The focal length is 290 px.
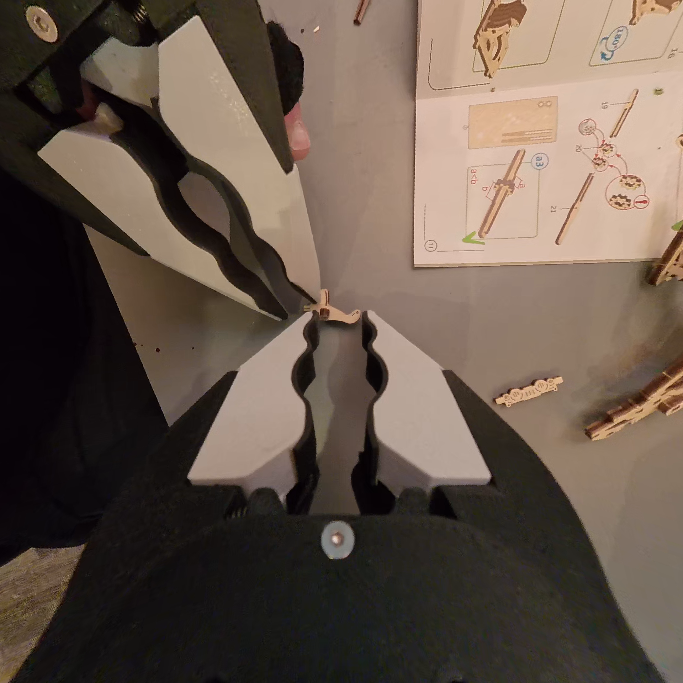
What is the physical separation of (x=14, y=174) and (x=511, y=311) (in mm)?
205

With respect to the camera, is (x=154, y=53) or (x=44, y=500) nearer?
(x=154, y=53)

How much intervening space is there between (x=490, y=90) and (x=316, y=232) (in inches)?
4.46

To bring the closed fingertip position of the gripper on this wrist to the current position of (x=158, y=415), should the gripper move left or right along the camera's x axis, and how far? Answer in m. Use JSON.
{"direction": "left", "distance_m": 0.124}

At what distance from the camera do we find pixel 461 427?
75 mm

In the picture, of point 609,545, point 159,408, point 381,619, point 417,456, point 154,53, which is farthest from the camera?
point 159,408

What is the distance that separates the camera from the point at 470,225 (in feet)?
0.489

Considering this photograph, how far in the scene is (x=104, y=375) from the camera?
18.8cm

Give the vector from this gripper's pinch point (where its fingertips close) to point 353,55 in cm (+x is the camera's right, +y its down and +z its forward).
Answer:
(0.6, -14.3, 0.5)

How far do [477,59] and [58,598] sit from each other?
1.742 metres

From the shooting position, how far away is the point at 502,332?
14.8 cm

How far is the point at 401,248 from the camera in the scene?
155 mm

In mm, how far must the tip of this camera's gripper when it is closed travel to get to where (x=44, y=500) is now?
253

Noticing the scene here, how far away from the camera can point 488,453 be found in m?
0.069

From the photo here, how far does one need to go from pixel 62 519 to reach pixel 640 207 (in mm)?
420

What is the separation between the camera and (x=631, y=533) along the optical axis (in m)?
0.139

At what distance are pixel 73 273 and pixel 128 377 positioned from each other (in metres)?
0.077

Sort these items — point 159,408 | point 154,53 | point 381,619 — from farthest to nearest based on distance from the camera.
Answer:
point 159,408 → point 154,53 → point 381,619

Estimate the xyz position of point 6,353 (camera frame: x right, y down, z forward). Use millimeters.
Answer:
(-194, 7, 167)

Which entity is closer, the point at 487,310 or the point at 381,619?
the point at 381,619

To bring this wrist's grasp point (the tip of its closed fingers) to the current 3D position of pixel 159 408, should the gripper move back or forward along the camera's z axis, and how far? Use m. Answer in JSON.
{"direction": "forward", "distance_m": 0.040}

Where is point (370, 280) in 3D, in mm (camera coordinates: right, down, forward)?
(16, -34, 158)

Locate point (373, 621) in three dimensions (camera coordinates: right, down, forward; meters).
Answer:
(0.005, 0.040, 0.041)

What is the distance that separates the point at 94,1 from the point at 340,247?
0.113m

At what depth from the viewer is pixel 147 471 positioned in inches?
2.52

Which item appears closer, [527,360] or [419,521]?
[419,521]

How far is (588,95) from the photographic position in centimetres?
13.8
